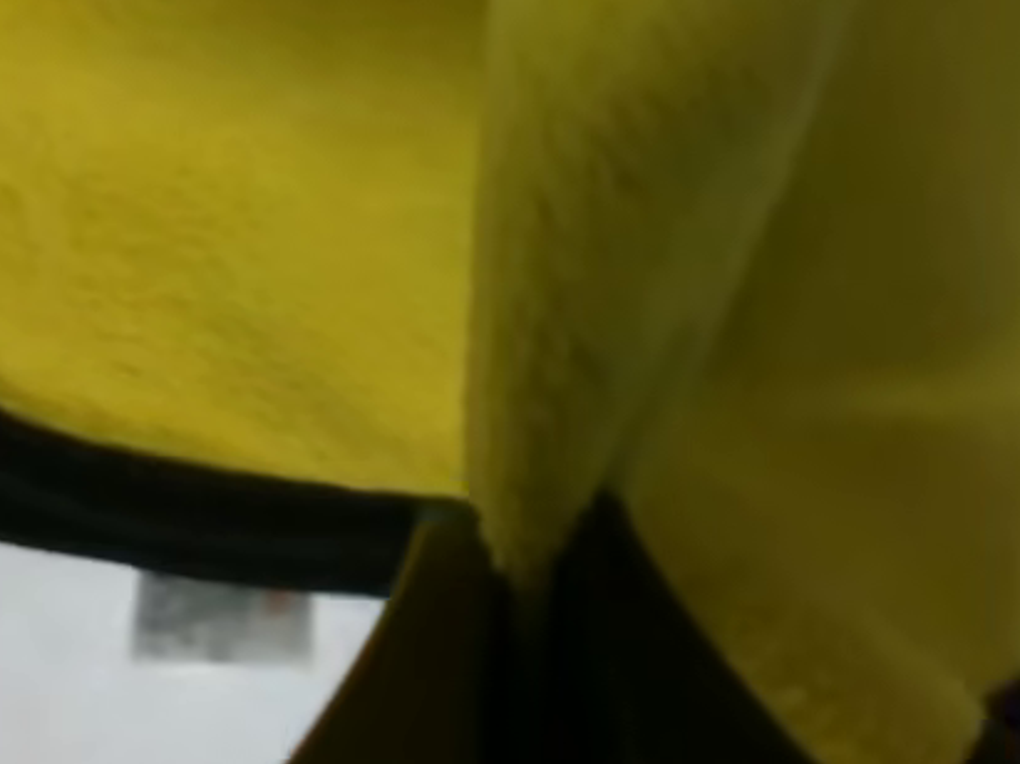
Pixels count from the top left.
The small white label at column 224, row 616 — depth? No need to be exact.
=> The depth is 8 inches.
